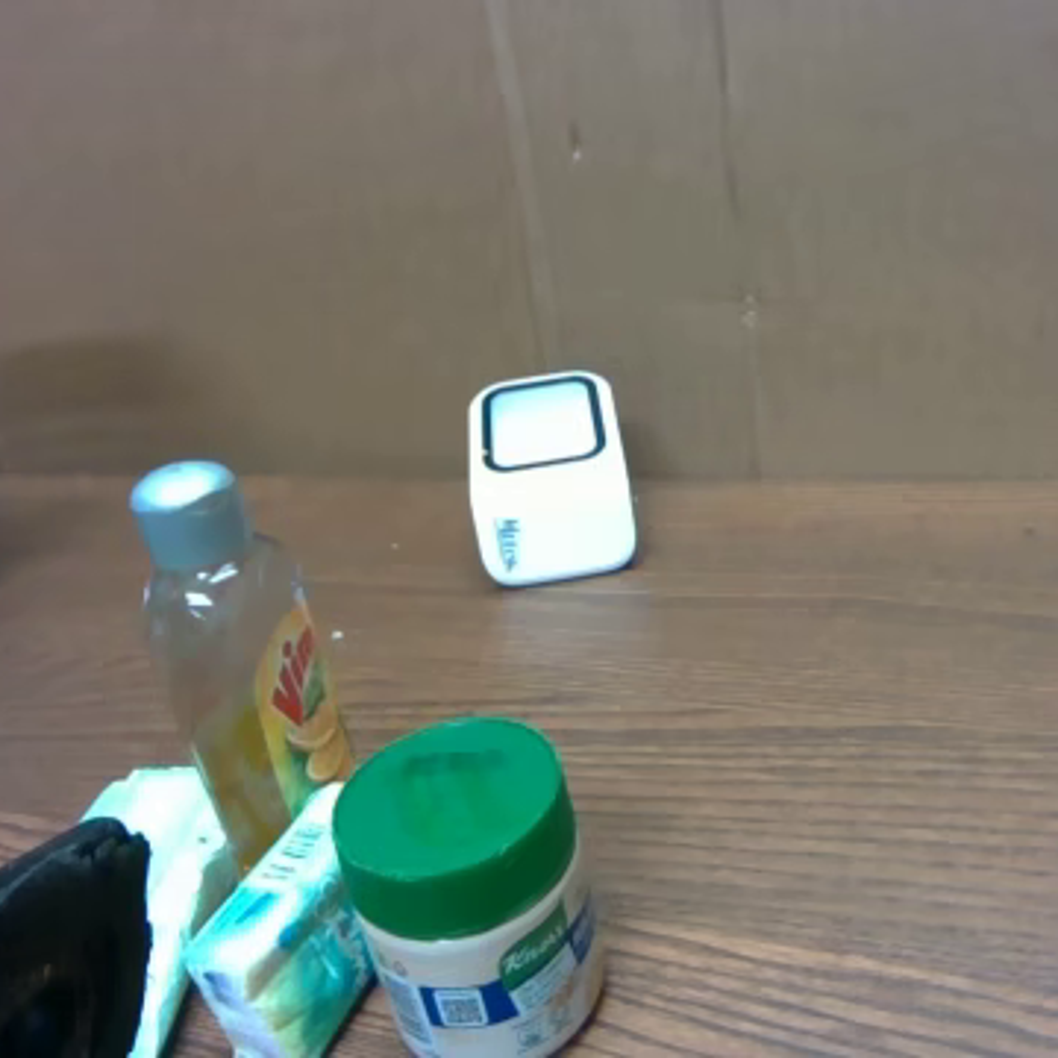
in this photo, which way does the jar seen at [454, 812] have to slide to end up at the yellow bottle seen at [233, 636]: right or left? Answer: Left.
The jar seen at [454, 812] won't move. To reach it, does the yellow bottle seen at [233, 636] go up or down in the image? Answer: Down.
